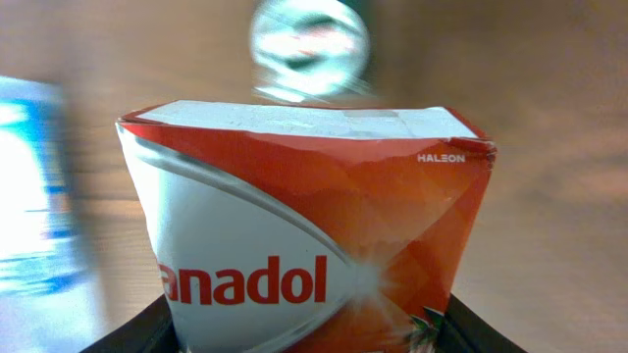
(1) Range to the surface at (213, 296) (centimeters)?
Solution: 6.0 centimeters.
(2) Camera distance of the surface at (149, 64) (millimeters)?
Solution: 250 millimeters.
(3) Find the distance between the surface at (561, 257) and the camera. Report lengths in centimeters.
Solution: 18.3 centimeters.
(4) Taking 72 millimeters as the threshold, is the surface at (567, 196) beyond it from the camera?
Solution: Yes.
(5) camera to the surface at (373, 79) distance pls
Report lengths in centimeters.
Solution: 20.1 centimeters.
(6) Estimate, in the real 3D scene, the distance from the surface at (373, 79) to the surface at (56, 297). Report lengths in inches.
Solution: 14.6 inches.
